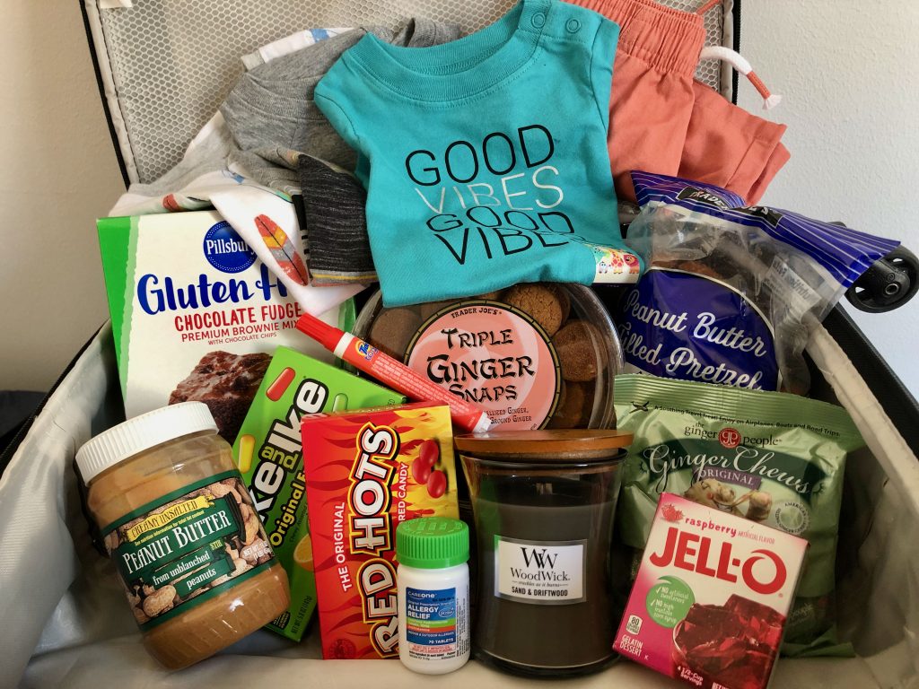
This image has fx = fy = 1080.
Can the hand, opened 70mm, get around the ginger chews bag at (742, 475)? Write 1 for yes and 0 for no. 0
What's the camera depth reading for the red hots candy box at (371, 512)? I need it in millimeters. Answer in a sentence. The image puts the red hots candy box at (371, 512) at a depth of 586mm.
the red hots candy box at (371, 512), width
I need it in millimeters. Answer in a sentence. A gripper closing on the red hots candy box at (371, 512) needs an opening of about 81mm.
how big is the woodwick candle jar at (544, 546) lengthwise
I need it in millimeters. Answer in a sentence. The actual length of the woodwick candle jar at (544, 546) is close to 124mm.
Could you estimate how far the ginger chews bag at (742, 475) is from the camera? I need it in millimeters. Answer in a sentence. The ginger chews bag at (742, 475) sits 574mm from the camera.
The woodwick candle jar at (544, 546) is how far from the camera? I need it in millimeters. Answer in a sentence. The depth of the woodwick candle jar at (544, 546) is 544mm.
